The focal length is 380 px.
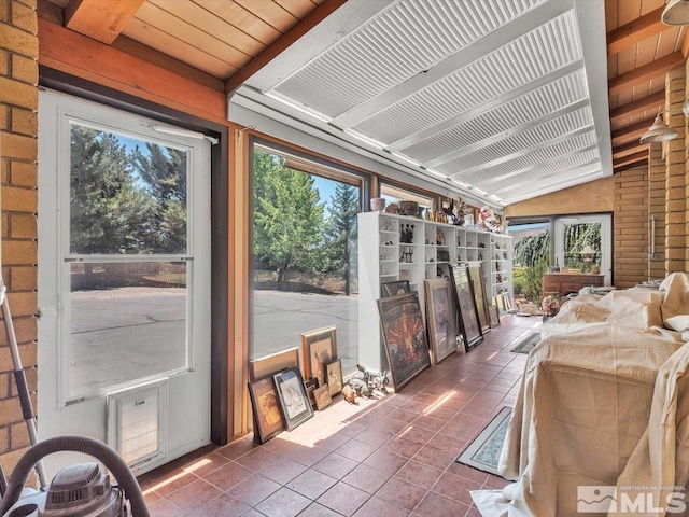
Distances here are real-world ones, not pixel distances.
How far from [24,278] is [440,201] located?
16.5ft

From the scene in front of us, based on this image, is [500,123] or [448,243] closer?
[500,123]

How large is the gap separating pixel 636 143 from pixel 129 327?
6.95m

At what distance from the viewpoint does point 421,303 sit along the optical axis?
443 cm

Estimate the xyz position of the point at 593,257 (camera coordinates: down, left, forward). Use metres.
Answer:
(-0.01, -4.92, 7.48)

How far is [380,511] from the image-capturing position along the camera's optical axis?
6.09ft

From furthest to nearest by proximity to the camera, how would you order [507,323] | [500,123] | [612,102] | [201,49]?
[507,323] → [612,102] → [500,123] → [201,49]

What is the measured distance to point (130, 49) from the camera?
2.00 meters

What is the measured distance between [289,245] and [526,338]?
399cm

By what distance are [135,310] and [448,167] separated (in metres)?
3.86

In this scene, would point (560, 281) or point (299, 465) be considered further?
point (560, 281)

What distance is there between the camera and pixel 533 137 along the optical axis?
13.6 feet

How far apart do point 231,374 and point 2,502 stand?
1.76 meters

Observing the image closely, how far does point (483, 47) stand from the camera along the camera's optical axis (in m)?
2.29

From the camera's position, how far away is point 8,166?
4.54ft

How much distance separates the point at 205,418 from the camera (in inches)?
99.4

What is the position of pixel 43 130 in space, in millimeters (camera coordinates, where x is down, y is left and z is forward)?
(-612, 1445, 1819)

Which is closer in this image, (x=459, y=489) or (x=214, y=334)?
(x=459, y=489)

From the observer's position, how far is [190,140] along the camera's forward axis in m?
2.43

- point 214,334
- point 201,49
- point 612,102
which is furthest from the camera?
point 612,102

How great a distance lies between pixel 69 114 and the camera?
1.90 m

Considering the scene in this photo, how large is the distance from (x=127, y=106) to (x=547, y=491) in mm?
2671

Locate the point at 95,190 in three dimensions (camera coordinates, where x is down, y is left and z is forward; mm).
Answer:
(-367, 1340, 2037)
